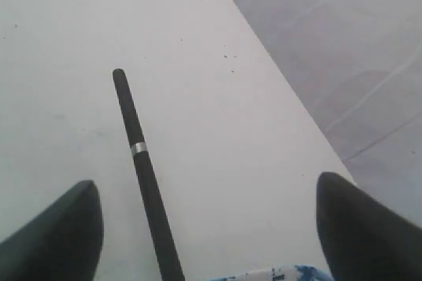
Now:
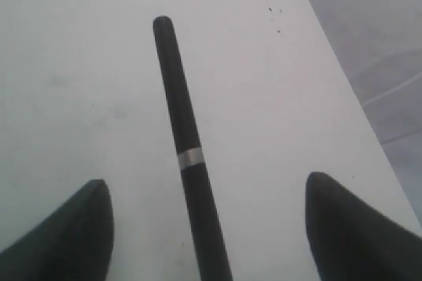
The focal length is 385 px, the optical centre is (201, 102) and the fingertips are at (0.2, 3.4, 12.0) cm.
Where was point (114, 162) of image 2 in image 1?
[100, 169]
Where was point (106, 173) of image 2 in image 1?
[94, 176]
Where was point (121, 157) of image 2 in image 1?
[105, 166]
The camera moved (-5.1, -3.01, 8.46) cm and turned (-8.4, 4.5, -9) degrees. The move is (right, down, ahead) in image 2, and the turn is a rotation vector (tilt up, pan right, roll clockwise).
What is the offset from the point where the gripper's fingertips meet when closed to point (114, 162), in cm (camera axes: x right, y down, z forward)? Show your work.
Match in image 1: (100, 169)
Lens distortion: small
Without the rotation = (100, 169) rotated by (8.4, -4.5, 9) degrees = (63, 94)
Shift in y = 94 - 162 = -68 px
Pixels from centre = 94 - 102 = -8 px
Depth = (focal length * move down - pixels from centre * move ahead) / shift = (385 * (-3.01) - (-8) * 8.46) / (-68) = (-1158.85 - (-67.68)) / (-68) = -1091.17 / (-68) = 16.0 cm
Right of the camera = (x - centre x) * depth / focal length = (114 - 201) * 16.0 / 385 = -3.6 cm
Down from the camera = (y - centre y) * depth / focal length = (162 - 102) * 16.0 / 385 = 2.5 cm
From the fingertips = (right, down, depth) - fingertips = (-3.6, 2.5, 16.0) - (0.2, 3.4, 12.0) = (-3.8, -0.9, 4.0) cm
Between the fingers? no
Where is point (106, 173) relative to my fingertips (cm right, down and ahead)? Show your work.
Match in image 1: (94, 176)
Lens distortion: small
Without the rotation = (94, 176) rotated by (8.4, -4.5, 9) degrees = (56, 100)
Shift in y = 100 - 173 = -73 px
Pixels from centre = 100 - 102 = -2 px
Depth = (focal length * move down - pixels from centre * move ahead) / shift = (385 * (-3.01) - (-2) * 8.46) / (-73) = (-1158.85 - (-16.92)) / (-73) = -1141.93 / (-73) = 15.6 cm
Right of the camera = (x - centre x) * depth / focal length = (106 - 201) * 15.6 / 385 = -3.8 cm
Down from the camera = (y - centre y) * depth / focal length = (173 - 102) * 15.6 / 385 = 2.9 cm
From the fingertips = (right, down, depth) - fingertips = (-3.8, 2.9, 15.6) - (0.2, 3.4, 12.0) = (-4.0, -0.5, 3.6) cm
Between the fingers? no
